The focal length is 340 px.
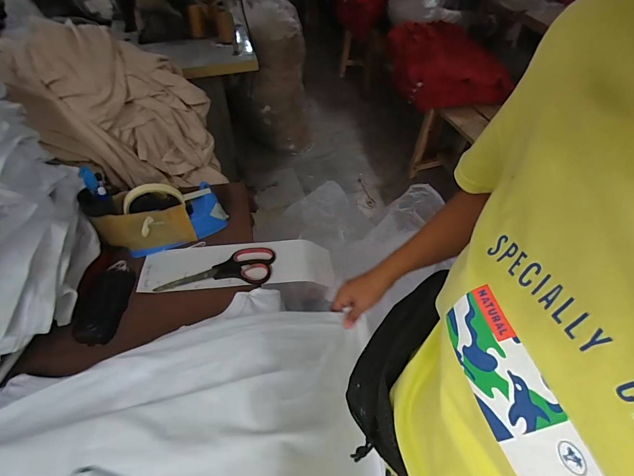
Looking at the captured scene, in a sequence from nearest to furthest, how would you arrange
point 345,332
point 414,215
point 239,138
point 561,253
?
point 561,253 < point 345,332 < point 414,215 < point 239,138

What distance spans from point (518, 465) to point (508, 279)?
0.317ft

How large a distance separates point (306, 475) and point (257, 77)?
1562mm

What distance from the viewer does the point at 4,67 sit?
552mm

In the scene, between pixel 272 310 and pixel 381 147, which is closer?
pixel 272 310

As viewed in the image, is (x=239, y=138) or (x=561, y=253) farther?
(x=239, y=138)

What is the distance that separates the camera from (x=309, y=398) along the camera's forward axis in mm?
456

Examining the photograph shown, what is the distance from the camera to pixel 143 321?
0.509 meters

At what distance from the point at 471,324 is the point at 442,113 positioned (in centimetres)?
155.7

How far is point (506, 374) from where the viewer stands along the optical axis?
186 mm

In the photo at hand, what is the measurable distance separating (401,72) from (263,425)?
5.789ft

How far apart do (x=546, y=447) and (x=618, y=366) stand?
0.173 ft

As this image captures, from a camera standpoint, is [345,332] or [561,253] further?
[345,332]

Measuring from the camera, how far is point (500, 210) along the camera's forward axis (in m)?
0.230

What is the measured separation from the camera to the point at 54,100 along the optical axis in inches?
21.51

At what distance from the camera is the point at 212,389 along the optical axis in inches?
15.96

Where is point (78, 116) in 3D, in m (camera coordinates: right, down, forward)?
(-0.390, -0.198, 0.560)

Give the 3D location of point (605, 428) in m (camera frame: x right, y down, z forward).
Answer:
(0.129, 0.085, 0.153)

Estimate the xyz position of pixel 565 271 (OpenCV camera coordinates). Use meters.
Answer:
(0.127, 0.017, 0.176)

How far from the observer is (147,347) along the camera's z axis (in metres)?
0.410

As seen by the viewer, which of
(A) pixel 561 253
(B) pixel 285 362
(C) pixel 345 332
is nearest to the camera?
(A) pixel 561 253

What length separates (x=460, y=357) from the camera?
0.211 meters

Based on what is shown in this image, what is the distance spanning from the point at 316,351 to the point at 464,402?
0.318 metres
